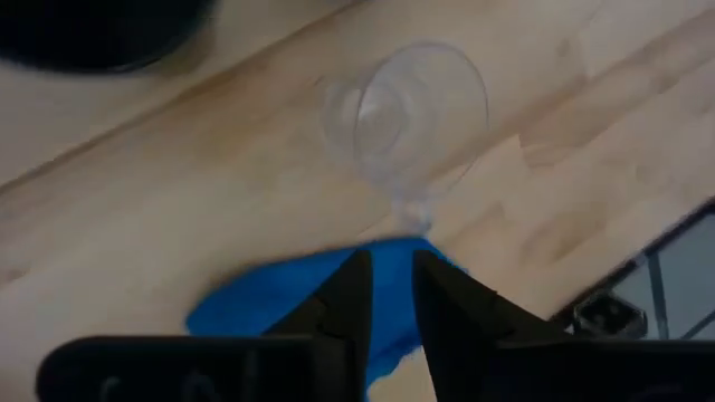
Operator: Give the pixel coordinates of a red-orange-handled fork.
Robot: No red-orange-handled fork in this image
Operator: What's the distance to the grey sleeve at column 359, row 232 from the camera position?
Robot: No grey sleeve in this image
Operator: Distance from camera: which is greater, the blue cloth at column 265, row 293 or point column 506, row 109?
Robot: Point column 506, row 109
